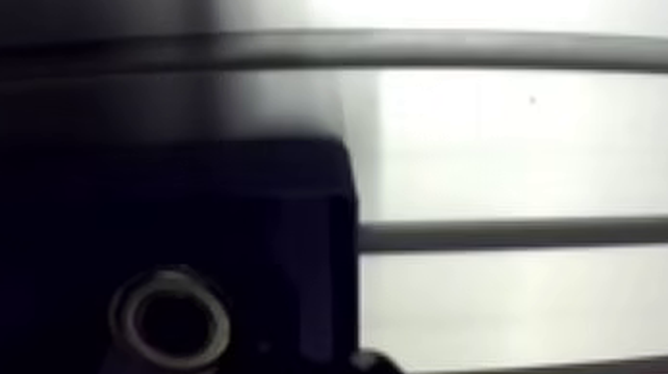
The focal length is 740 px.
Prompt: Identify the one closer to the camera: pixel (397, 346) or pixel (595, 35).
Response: pixel (595, 35)

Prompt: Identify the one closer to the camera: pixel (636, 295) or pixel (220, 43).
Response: pixel (220, 43)

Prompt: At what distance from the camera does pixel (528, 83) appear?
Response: 0.175 m

